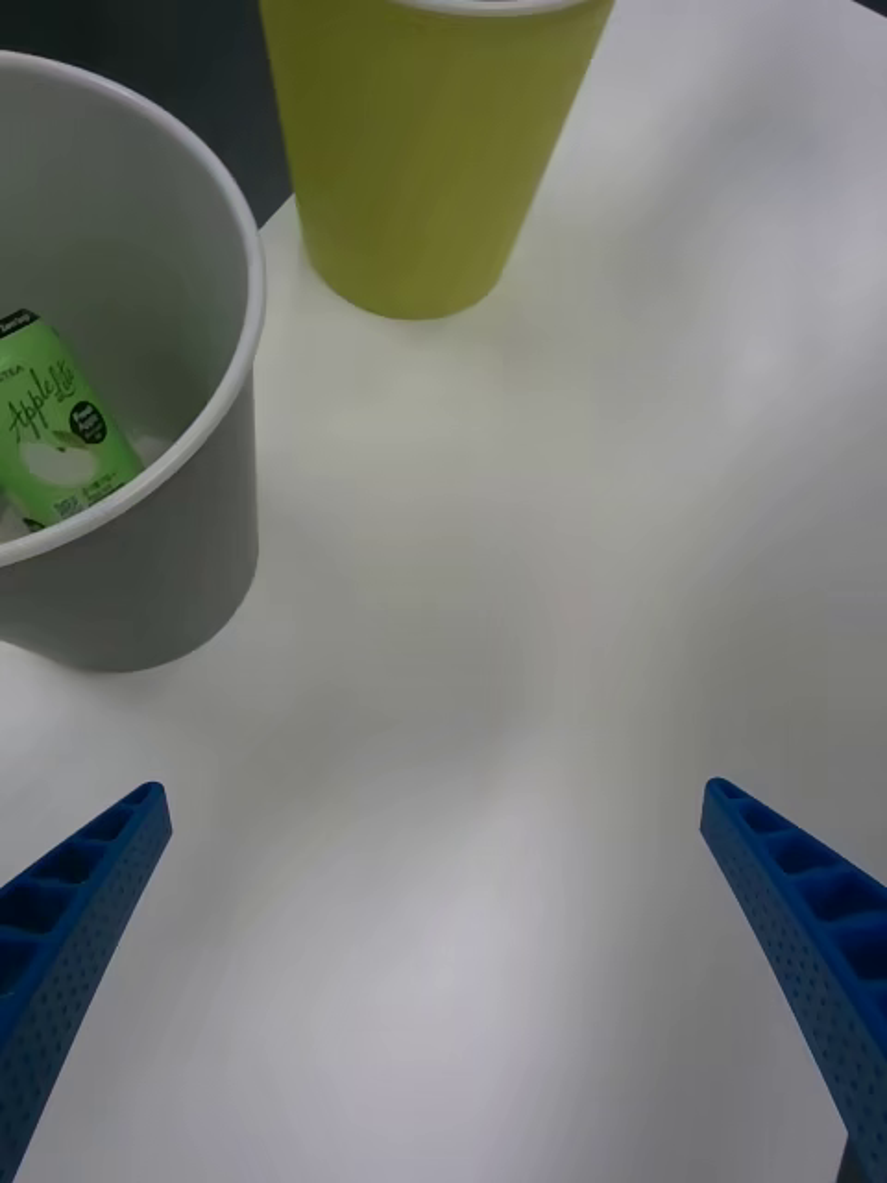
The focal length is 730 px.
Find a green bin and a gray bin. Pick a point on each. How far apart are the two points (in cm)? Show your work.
Green bin: pixel (435, 150), depth ~ 38.5 cm
Gray bin: pixel (130, 538), depth ~ 24.2 cm
Gap in the image plane ~ 24.1 cm
Depth gap = 38.5 - 24.2 = 14.3 cm
Straight-line distance = sqrt(gap in the image plane**2 + depth gap**2) = sqrt(24.1**2 + 14.3**2) = 28.0 cm
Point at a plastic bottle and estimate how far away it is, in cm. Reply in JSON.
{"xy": [56, 435], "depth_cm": 32.4}
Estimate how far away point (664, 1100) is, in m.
0.381
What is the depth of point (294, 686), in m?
0.433
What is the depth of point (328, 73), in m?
0.355
